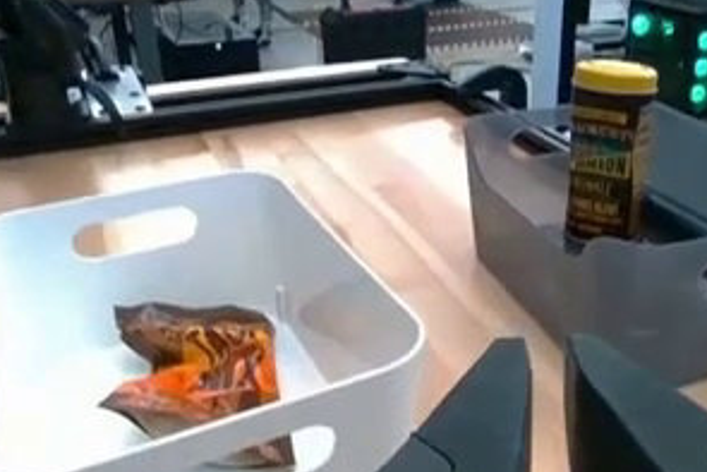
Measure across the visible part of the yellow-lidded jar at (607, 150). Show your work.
Actual span ≈ 4.6 cm
Edge pixels: (571, 149), (645, 152)
Apparent span = √((645 − 571)² + (152 − 149)²) = 74 px
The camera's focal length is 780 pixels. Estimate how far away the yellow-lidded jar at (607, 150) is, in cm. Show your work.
Distance from the camera = focal length × actual span / apparent span = 780 × 4.6 / 74 = 48.5 cm
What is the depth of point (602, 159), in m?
0.493
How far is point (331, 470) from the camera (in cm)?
23.7
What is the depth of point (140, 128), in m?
0.728
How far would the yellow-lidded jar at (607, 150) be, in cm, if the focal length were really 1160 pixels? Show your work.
Distance from the camera = focal length × actual span / apparent span = 1160 × 4.6 / 74 = 72.1 cm
